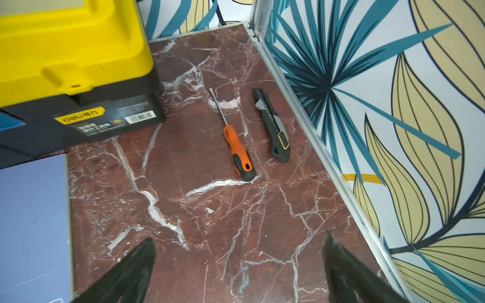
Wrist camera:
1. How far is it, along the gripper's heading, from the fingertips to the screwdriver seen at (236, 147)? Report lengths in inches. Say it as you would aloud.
Eight inches
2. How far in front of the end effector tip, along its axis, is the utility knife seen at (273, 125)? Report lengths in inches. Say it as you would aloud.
Ten inches
